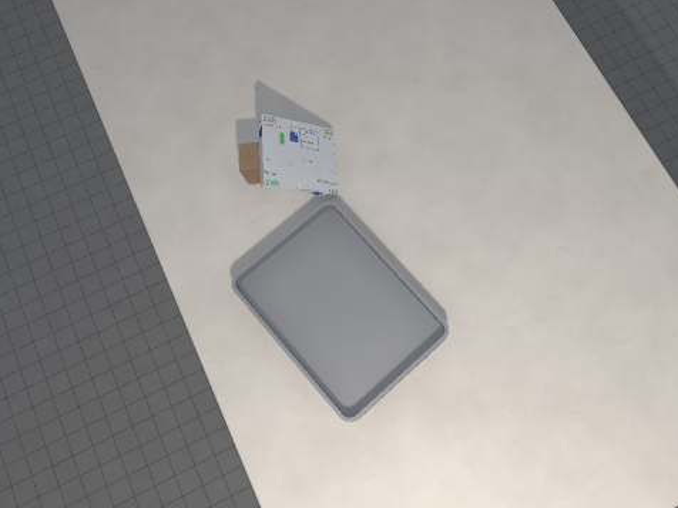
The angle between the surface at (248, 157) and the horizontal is 0 deg.
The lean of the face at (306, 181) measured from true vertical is 55 deg.
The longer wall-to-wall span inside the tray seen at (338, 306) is 0.250 metres.
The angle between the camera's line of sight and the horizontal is 74 deg.
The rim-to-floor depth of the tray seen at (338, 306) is 0.021 metres.
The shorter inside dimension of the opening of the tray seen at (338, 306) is 0.179 metres.
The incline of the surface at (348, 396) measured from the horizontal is 0 deg.
